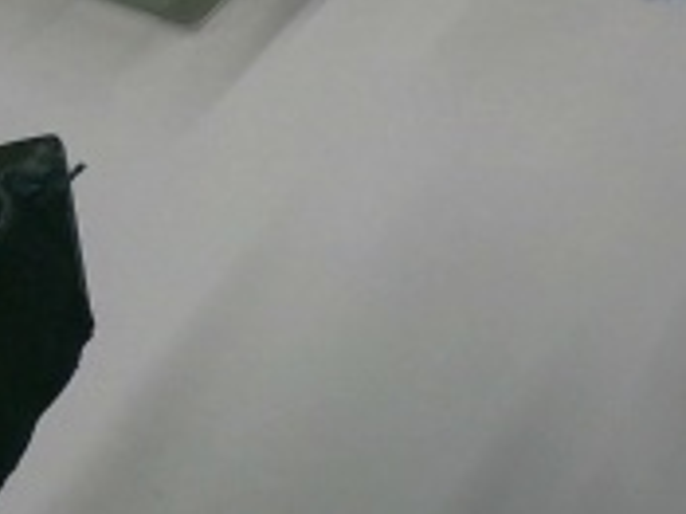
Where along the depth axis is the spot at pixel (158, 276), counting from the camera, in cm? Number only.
18

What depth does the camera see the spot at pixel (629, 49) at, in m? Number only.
0.19

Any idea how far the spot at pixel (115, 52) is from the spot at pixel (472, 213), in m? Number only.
0.11

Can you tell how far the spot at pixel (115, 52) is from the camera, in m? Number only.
0.23

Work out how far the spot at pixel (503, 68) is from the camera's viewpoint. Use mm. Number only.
192

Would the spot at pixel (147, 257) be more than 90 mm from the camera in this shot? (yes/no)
yes

